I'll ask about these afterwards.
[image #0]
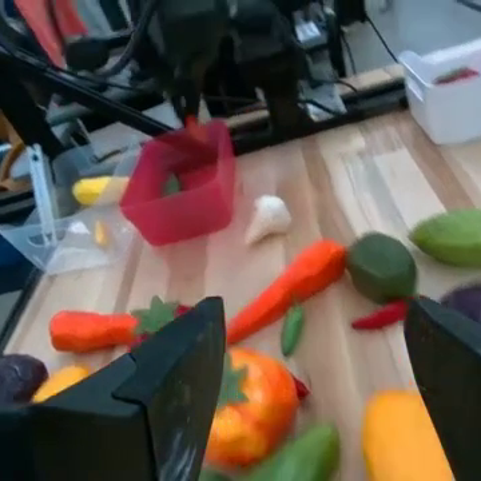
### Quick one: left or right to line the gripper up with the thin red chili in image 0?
right

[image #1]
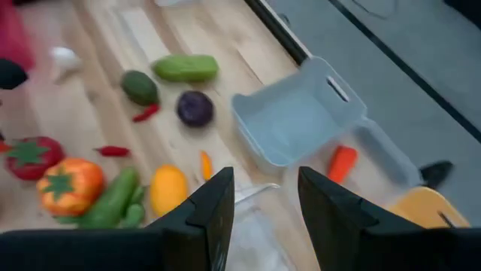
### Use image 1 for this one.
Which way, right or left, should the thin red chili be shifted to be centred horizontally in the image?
right

